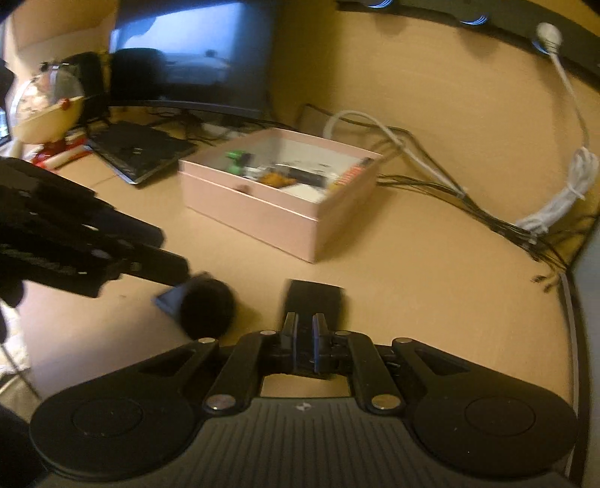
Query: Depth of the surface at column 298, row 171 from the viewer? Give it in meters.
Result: 0.406 meters.
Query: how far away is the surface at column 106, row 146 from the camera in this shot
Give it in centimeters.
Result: Roughly 48.6 centimeters from the viewpoint.
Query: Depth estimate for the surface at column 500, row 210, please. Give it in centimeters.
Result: Around 37.5 centimeters.
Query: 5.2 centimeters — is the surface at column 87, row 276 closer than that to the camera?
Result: no
